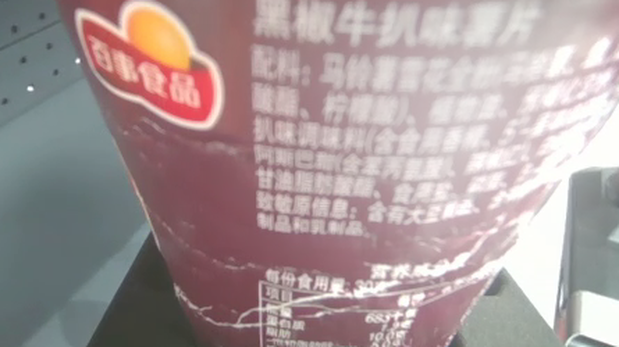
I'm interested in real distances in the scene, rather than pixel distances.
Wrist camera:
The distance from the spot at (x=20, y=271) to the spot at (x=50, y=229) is 3.2 cm.
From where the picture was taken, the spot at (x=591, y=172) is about 56.9 cm away.
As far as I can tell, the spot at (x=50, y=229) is 26.5 cm from the camera.
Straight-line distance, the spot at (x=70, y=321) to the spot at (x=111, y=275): 3.3 cm.
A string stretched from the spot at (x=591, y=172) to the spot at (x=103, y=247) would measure 55.0 cm.
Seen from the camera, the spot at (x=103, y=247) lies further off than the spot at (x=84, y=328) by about 3.7 cm.
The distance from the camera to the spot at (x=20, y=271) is 24.2 cm.
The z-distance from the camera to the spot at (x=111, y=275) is 25.1 cm.
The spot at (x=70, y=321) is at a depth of 22.8 cm.
